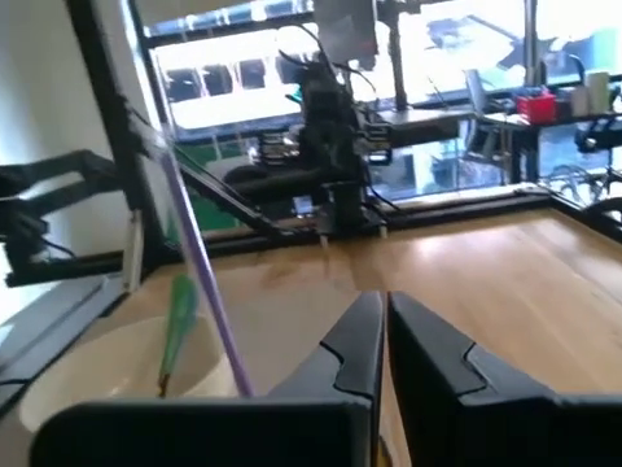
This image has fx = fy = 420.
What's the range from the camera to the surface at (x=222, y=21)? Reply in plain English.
Seen from the camera, the surface at (x=222, y=21) lies at a depth of 342cm.
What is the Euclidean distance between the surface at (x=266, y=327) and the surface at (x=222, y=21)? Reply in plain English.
Measured in 3D, the distance from the surface at (x=266, y=327) to the surface at (x=222, y=21) is 349cm.
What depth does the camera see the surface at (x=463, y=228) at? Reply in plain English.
From where the picture was taken, the surface at (x=463, y=228) is about 70cm away.
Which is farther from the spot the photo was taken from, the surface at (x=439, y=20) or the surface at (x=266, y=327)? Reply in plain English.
From the camera's viewpoint, the farther of the surface at (x=439, y=20) and the surface at (x=266, y=327) is the surface at (x=439, y=20).
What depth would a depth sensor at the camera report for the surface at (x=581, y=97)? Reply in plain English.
The camera sees the surface at (x=581, y=97) at a depth of 216cm.
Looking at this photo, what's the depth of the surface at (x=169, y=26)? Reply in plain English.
From the lens, the surface at (x=169, y=26) is about 346cm away.
